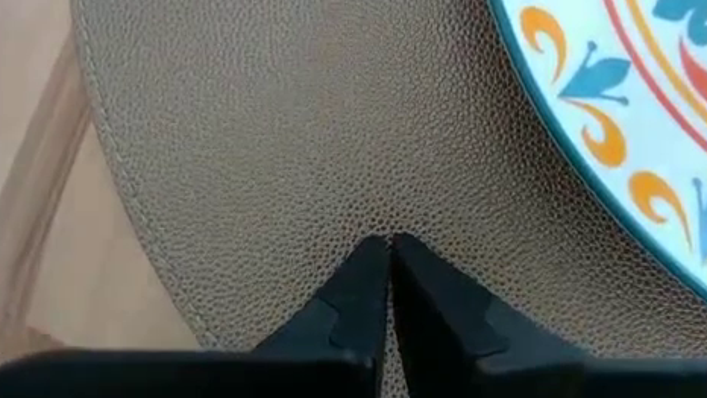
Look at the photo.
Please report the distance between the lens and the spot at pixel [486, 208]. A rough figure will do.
11 centimeters.
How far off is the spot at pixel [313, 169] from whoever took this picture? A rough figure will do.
11 centimeters.
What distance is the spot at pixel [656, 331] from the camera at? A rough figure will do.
11 centimeters.
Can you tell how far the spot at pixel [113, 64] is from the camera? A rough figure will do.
12 centimeters.
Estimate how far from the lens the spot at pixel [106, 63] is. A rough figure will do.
12 centimeters.
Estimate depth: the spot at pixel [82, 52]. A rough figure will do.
12 centimeters.
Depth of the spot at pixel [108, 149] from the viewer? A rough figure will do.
12 centimeters.
